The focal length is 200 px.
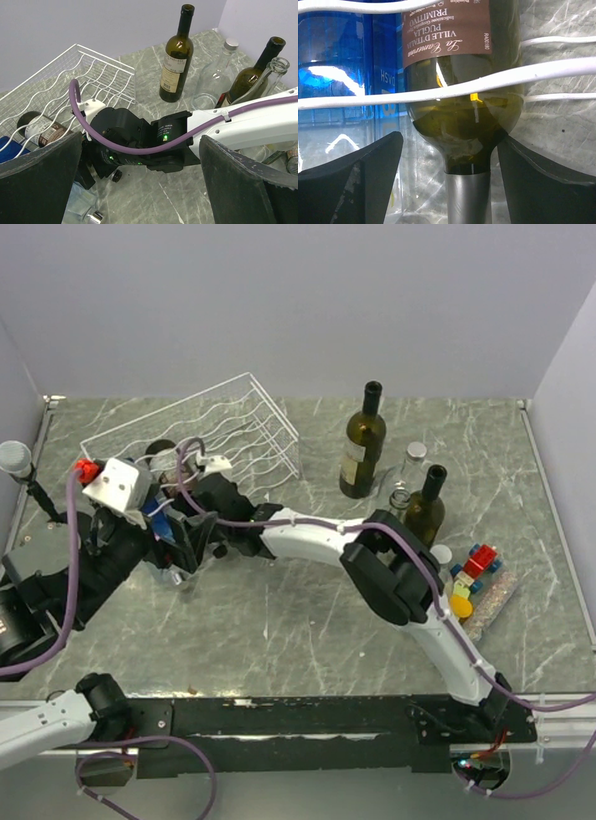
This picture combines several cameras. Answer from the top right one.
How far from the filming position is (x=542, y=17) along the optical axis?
154 mm

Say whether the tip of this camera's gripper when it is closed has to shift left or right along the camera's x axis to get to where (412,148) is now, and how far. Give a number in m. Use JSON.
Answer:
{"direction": "left", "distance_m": 0.034}

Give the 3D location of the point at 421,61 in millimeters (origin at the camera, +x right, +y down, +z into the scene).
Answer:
(-13, -26, 106)

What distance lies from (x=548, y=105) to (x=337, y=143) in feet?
0.51

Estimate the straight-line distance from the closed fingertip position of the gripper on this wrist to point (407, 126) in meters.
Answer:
0.07

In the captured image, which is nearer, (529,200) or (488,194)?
(529,200)

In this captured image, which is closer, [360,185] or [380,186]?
[360,185]

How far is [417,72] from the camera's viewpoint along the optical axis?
0.11 meters

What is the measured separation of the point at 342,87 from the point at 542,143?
150mm

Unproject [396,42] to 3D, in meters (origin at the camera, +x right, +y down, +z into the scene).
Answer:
(-0.041, -0.057, 0.166)

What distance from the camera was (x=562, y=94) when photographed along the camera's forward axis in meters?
0.15

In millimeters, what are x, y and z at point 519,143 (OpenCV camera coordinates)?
(42, 18, 116)

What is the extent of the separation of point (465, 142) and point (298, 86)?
0.393 feet

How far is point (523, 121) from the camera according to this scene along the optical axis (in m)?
0.16

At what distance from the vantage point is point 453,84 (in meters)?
0.10

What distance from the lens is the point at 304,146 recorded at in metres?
0.14

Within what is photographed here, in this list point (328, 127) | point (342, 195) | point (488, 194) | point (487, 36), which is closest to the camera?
point (342, 195)

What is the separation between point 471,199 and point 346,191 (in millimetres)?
67

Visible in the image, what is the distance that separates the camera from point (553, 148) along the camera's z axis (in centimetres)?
15.1

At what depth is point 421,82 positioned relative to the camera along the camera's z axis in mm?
109

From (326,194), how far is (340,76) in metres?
0.09

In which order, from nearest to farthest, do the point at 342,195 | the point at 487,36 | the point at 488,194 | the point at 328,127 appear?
1. the point at 342,195
2. the point at 487,36
3. the point at 488,194
4. the point at 328,127

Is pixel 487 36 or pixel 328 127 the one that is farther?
pixel 328 127

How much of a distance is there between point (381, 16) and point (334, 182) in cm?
12.5

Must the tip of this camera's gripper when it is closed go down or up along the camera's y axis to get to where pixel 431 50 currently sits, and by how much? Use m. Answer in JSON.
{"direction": "up", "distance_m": 0.049}

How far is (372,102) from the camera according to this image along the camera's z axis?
3.29 inches

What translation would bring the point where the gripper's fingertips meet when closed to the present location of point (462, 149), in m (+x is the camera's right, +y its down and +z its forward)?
(0.007, 0.002, -0.040)
